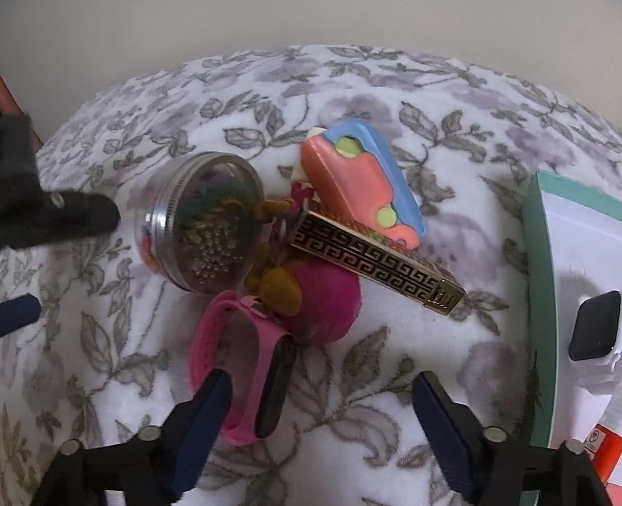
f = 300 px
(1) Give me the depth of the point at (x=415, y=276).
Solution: 12.0 centimeters
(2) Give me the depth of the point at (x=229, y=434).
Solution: 10.5 centimeters
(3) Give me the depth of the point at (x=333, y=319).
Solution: 11.6 centimeters
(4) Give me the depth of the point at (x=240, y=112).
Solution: 26.6 centimeters
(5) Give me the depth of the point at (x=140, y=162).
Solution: 26.0 centimeters
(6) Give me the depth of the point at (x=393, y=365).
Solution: 12.6 centimeters
